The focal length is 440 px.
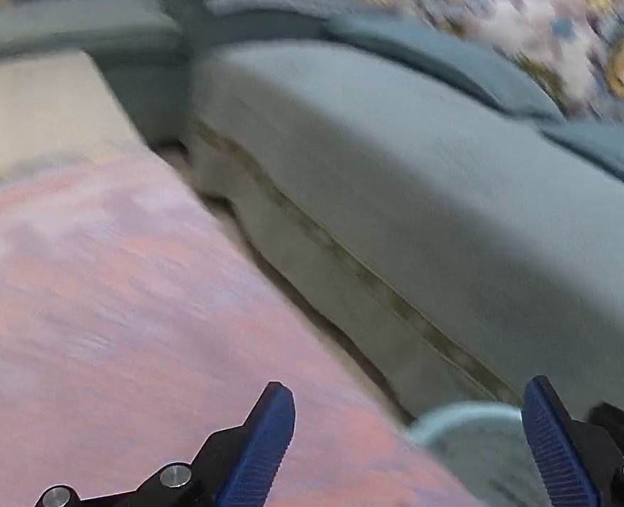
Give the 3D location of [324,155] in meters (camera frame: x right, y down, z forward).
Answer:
(0.018, -0.165, 0.730)

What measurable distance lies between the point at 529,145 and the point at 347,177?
0.325 metres

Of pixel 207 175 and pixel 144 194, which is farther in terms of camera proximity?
pixel 207 175

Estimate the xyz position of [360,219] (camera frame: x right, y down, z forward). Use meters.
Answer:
(0.076, -0.053, 0.691)

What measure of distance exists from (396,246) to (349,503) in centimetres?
47.9

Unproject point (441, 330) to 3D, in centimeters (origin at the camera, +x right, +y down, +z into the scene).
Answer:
(18.5, 11.1, 60.7)

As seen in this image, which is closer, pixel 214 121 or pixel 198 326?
pixel 198 326

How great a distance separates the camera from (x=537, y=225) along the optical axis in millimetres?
490

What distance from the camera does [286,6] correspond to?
41.62 inches

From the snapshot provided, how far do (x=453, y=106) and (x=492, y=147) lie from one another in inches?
7.05

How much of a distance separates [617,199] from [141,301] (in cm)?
67.1

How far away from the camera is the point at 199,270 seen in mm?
326

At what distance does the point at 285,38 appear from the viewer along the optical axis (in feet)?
3.665

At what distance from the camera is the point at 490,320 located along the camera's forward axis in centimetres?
53.4

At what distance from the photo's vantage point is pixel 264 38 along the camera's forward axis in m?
1.092

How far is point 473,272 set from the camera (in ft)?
1.766

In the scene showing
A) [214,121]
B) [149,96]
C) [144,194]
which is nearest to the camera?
[144,194]

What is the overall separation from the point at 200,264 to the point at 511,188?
42.8 cm

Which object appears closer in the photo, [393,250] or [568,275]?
[568,275]

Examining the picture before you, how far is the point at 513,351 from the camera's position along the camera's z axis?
1.689ft

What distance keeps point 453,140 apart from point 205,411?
573 mm

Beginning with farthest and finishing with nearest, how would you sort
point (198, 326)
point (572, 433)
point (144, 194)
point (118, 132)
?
1. point (118, 132)
2. point (144, 194)
3. point (198, 326)
4. point (572, 433)

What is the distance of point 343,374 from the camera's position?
0.879 feet
